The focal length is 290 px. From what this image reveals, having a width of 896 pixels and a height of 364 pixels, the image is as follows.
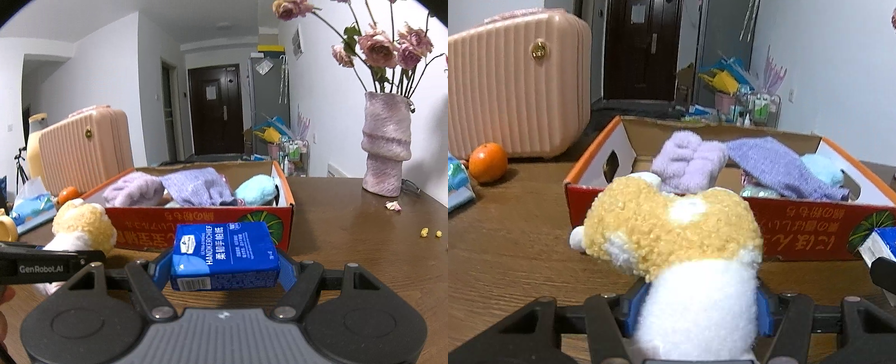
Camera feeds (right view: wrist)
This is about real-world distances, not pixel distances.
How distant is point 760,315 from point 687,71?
4381 mm

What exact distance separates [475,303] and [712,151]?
24.9cm

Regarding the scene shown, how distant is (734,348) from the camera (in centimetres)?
9.2

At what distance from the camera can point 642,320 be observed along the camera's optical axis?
10.3cm

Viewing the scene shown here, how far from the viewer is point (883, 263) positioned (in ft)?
0.449

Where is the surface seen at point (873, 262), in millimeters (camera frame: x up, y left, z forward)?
(-49, -128, 146)

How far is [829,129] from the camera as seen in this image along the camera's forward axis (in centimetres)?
123.9

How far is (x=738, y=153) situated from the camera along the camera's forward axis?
29.3 centimetres

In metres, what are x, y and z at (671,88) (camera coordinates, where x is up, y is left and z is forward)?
(1.555, 0.028, 4.637)

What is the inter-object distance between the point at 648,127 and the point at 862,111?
39.11 inches

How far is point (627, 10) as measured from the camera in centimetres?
401.7

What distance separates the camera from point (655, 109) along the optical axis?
4.353 metres

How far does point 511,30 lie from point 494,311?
0.372 m

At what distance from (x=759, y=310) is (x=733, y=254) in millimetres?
28

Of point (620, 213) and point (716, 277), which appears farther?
point (620, 213)

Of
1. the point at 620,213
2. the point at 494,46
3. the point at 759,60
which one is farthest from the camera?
the point at 759,60

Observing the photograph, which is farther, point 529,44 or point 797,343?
point 529,44

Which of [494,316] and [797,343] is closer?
[797,343]

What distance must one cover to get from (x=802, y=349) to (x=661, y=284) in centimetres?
6.9

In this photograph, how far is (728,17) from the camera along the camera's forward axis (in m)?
2.538

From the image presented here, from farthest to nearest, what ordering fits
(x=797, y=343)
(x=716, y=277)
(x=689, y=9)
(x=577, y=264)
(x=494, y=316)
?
(x=689, y=9) > (x=577, y=264) > (x=494, y=316) > (x=716, y=277) > (x=797, y=343)

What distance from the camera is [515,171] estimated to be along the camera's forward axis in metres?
0.409

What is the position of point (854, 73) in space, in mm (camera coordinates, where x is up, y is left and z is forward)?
(498, -771, 1007)
